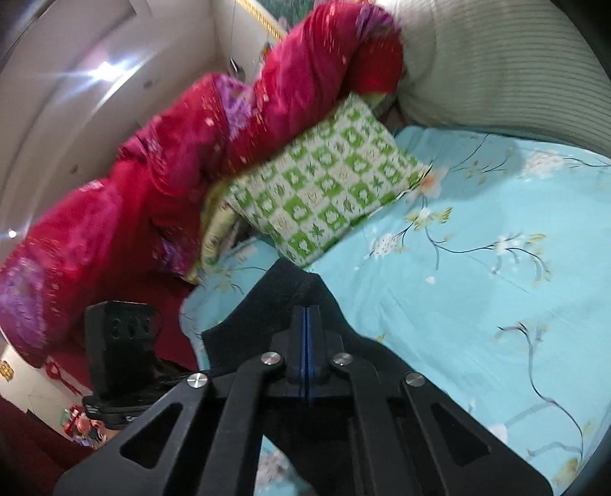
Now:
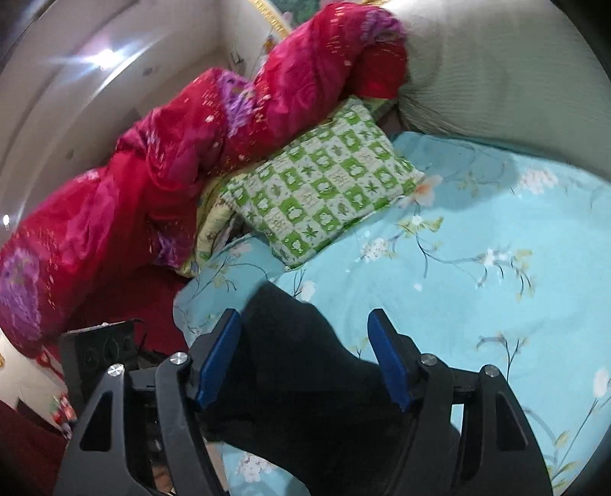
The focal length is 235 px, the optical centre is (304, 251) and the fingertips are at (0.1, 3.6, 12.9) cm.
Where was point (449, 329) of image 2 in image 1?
[466, 321]
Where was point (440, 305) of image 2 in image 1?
[455, 297]
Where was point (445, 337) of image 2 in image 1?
[463, 330]
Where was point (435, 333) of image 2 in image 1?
[451, 327]
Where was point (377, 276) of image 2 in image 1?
[387, 272]
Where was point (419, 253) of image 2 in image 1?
[429, 245]
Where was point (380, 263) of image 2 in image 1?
[390, 258]
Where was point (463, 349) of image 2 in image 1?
[482, 341]
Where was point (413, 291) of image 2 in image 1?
[426, 285]
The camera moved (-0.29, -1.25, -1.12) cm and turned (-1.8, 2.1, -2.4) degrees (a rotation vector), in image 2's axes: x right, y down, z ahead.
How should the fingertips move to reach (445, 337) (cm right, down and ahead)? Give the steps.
Match in image 1: (463, 330)
Lens distortion: too large to triangulate
Estimated depth ≈ 21.0 cm
Right of the camera ≈ 15.5 cm
Down from the camera ≈ 9.4 cm
From the fingertips = (right, down, depth) - fingertips = (15.5, 9.4, 21.0) - (0.1, 3.6, 12.9) = (15.4, 5.8, 8.1) cm
Between the fingers? no
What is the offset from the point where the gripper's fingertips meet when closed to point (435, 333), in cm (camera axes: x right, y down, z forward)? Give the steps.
Match in image 1: (451, 327)
Lens distortion: large, but it mostly cancels out here
Corrected for the turn = (451, 327) rotated by (1.8, -2.1, 2.4) degrees = (435, 323)
Parallax in y = 323 - 333 = -10 px
Pixels from centre = 323 - 251 = 72 px
Depth = (focal length · move down - pixels from centre · move ahead) / parallax = (235 · (-1.25) - 72 · (-1.12)) / (-10) = (-293.75 - (-80.64)) / (-10) = -213.11 / (-10) = 21.3 cm
Right of the camera ≈ 14.1 cm
Down from the camera ≈ 8.8 cm
From the fingertips = (right, down, depth) - fingertips = (14.1, 8.8, 21.3) - (0.1, 3.6, 12.9) = (14.0, 5.2, 8.4) cm
Between the fingers? no
